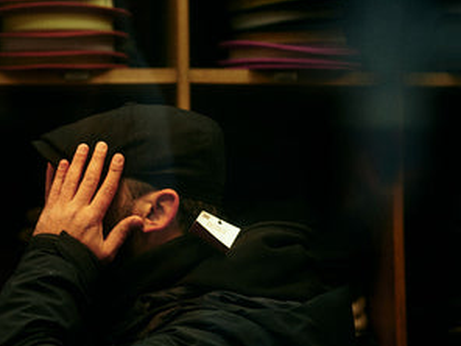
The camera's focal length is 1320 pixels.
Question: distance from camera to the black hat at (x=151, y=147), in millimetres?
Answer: Roughly 2021 mm

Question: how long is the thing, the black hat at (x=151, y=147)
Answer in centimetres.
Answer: Roughly 29.2 cm

